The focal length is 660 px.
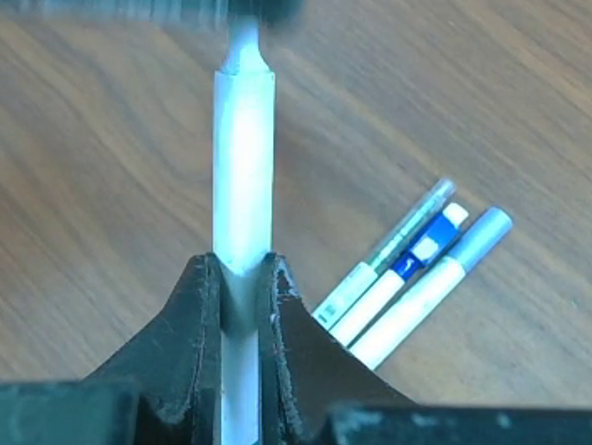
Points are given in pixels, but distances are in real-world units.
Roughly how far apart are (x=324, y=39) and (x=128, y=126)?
0.105m

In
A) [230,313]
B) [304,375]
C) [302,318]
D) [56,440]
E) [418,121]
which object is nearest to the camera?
[56,440]

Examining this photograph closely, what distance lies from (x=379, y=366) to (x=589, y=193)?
121mm

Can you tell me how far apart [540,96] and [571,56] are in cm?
2.5

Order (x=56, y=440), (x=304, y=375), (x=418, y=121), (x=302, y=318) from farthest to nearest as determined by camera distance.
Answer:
1. (x=418, y=121)
2. (x=302, y=318)
3. (x=304, y=375)
4. (x=56, y=440)

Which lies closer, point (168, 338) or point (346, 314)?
point (168, 338)

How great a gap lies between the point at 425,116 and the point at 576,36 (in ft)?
0.264

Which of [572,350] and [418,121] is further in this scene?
[418,121]

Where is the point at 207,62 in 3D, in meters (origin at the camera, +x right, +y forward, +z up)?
(-0.044, 0.322, 0.079)

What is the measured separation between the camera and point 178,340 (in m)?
0.095

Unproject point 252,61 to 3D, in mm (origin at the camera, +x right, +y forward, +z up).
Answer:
(-9, 130, 32)

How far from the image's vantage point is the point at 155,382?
8.0 centimetres

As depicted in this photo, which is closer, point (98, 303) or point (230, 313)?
point (230, 313)

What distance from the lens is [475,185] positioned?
1.000ft

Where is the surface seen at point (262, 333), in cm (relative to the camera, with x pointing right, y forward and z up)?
(-0.5, 10.0, -1.7)

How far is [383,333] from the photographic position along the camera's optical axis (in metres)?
0.290

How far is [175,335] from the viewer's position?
0.317 feet

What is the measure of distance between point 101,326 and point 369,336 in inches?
4.83

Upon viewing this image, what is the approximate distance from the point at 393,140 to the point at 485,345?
9.9 centimetres

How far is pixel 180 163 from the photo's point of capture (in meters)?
0.314

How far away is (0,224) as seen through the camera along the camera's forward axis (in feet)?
1.031

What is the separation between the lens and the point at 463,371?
0.292 meters

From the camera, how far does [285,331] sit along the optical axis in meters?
0.099
